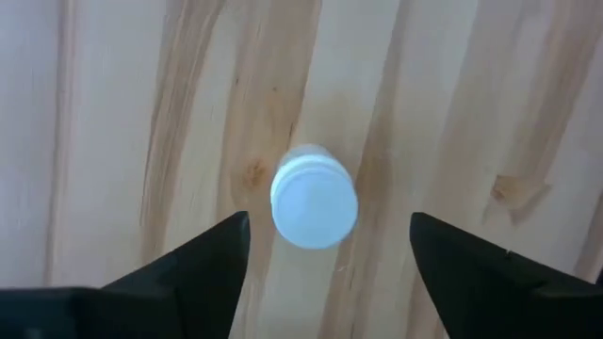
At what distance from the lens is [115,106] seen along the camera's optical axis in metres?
0.172

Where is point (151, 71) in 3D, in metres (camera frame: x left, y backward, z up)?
(0.085, -0.169, 0.057)

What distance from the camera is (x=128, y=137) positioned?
0.574ft

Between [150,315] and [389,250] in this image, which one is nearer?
[150,315]

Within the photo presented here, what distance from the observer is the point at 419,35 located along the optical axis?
175 millimetres

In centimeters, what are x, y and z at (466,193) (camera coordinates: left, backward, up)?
(-10.5, -19.5, -1.3)

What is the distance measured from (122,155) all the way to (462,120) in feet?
0.671

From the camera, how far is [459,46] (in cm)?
17.7

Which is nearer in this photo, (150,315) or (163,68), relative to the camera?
(150,315)

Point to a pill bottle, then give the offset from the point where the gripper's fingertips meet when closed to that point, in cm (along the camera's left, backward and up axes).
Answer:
(314, 196), offset (0.6, -0.8, 1.0)

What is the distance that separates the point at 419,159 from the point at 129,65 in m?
0.177

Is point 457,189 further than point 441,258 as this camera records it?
Yes

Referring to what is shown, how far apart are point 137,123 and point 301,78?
0.098 metres

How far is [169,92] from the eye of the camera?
0.564ft

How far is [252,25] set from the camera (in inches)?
6.62

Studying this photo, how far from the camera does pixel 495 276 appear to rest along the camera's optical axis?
0.065 m

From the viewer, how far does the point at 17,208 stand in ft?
0.585

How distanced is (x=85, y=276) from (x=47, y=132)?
3.54 inches
